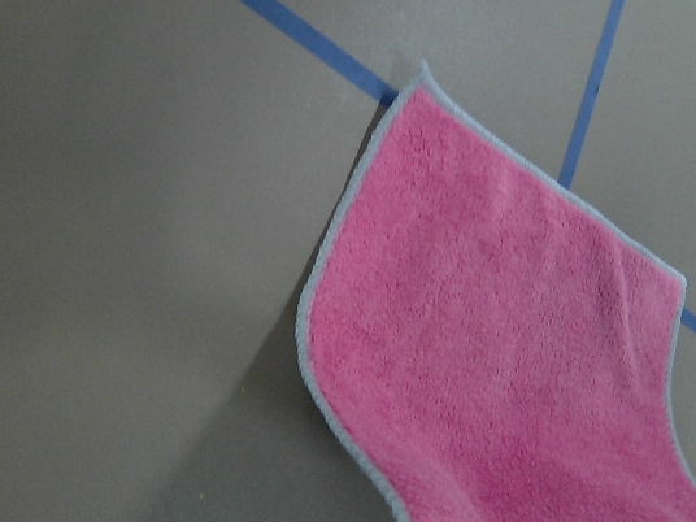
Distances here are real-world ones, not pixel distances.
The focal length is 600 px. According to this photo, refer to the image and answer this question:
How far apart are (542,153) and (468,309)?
95mm

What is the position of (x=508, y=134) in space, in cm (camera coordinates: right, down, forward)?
(8.0, -6.3, 29.9)

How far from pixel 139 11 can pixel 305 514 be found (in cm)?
20.4

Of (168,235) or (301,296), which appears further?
(301,296)

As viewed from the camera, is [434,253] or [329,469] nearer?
[329,469]

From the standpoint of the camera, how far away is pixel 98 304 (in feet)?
0.694

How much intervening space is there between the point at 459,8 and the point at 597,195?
0.417 feet

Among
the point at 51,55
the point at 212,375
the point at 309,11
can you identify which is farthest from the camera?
the point at 309,11

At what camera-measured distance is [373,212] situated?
0.260 metres

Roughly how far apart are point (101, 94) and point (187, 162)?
0.037 metres

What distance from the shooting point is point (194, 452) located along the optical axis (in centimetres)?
22.6

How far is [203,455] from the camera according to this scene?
0.228 meters

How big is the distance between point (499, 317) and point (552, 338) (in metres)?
0.037

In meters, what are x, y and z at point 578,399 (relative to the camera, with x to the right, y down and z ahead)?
(0.119, 0.071, 0.308)

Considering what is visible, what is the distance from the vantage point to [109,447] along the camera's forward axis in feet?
0.699

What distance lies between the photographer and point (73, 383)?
0.208m

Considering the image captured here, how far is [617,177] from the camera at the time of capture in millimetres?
339

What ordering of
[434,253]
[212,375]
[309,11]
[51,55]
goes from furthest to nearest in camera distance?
[434,253]
[309,11]
[212,375]
[51,55]

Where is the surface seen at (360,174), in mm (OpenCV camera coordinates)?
(5, -37, 258)

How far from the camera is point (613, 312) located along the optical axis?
32.5cm

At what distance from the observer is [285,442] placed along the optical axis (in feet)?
0.794

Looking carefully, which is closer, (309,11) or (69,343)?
(69,343)

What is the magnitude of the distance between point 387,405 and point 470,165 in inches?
4.62
